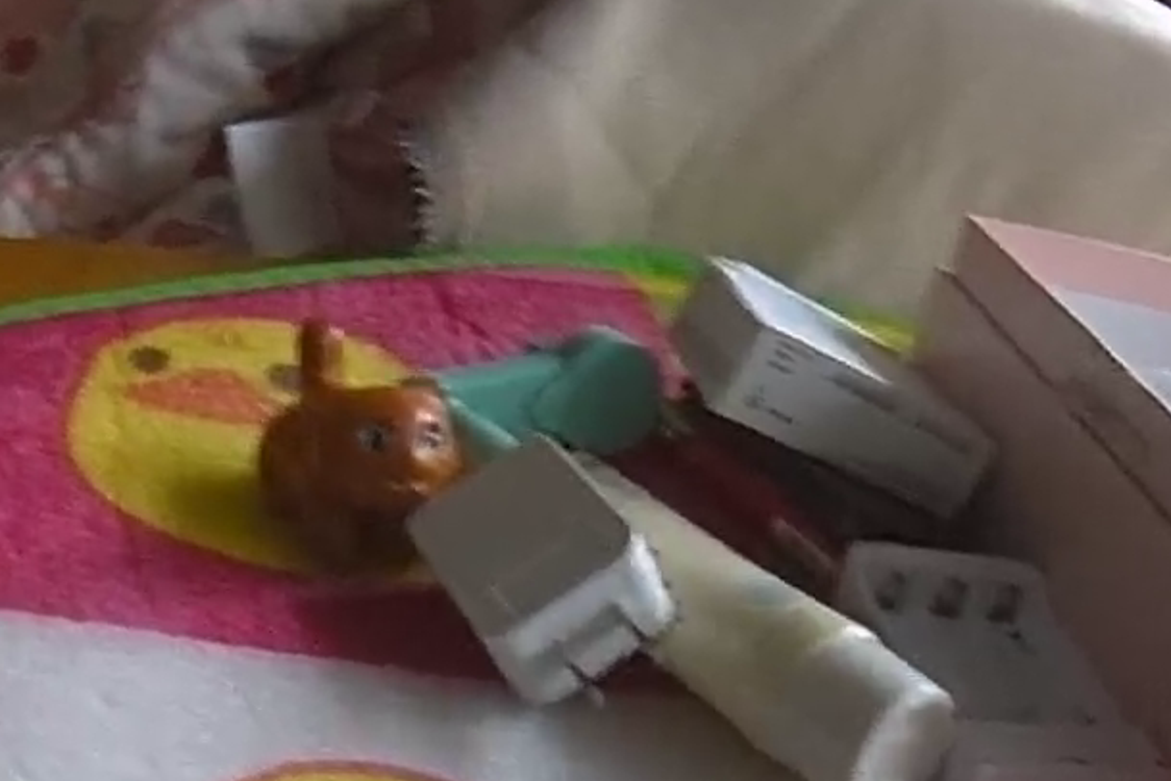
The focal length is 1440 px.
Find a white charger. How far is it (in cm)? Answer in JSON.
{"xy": [554, 576], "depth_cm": 25.6}
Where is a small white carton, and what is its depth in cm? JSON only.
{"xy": [823, 393], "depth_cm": 32.5}
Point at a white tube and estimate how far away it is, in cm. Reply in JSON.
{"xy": [795, 672], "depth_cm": 25.3}
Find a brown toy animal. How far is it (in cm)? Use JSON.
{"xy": [362, 451], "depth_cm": 27.5}
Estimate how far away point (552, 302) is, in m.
0.430
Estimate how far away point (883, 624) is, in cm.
29.9
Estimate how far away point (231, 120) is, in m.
0.502
